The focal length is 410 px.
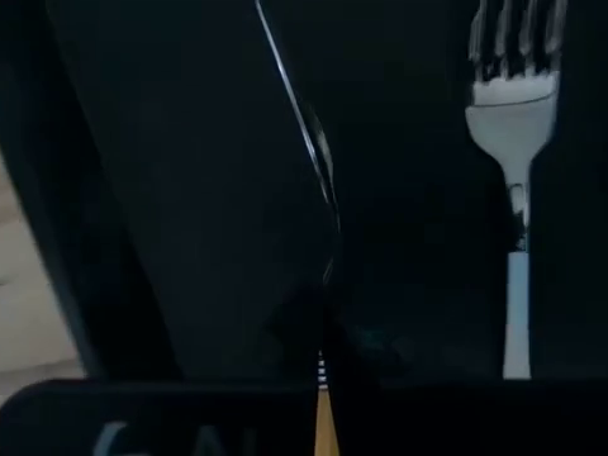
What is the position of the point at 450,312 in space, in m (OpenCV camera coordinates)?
(0.043, 0.025, 0.122)

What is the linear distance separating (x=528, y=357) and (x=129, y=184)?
13.5 cm

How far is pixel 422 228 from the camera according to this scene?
0.120 meters

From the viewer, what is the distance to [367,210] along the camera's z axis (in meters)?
0.123

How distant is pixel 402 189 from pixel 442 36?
41mm

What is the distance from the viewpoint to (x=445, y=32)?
0.109 metres

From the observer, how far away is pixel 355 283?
0.127 metres

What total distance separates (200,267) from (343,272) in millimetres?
48

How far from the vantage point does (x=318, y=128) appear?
122 mm

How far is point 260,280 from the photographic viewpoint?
0.133 metres

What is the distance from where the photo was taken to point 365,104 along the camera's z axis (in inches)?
4.62

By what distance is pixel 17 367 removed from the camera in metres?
0.160

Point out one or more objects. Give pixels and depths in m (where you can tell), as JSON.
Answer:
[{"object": "orange handle", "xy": [323, 428]}, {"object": "fork", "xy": [514, 127], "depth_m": 0.110}]

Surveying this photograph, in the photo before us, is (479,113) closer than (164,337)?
Yes

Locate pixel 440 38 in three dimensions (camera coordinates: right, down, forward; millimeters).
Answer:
(36, -50, 109)

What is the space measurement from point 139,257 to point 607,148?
0.461 ft
